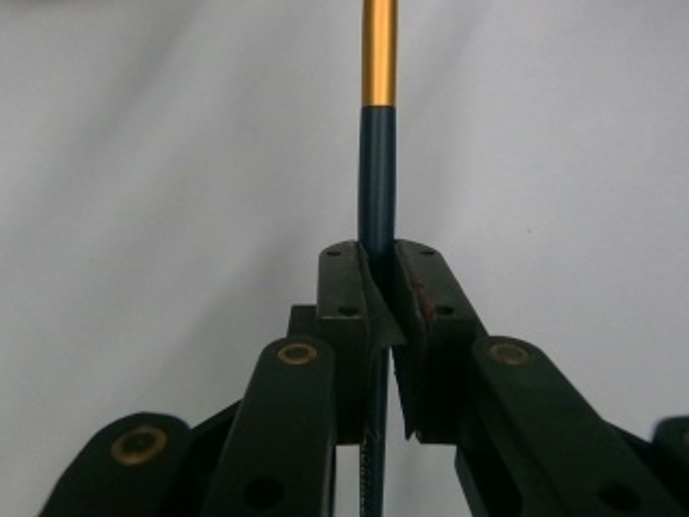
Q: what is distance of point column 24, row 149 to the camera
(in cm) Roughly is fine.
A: 14 centimeters
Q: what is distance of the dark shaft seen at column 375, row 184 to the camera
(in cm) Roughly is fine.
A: 9 centimeters
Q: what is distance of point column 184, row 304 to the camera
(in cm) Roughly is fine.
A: 14 centimeters
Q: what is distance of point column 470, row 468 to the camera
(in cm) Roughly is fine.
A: 7 centimeters
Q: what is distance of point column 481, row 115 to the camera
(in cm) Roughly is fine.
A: 15 centimeters
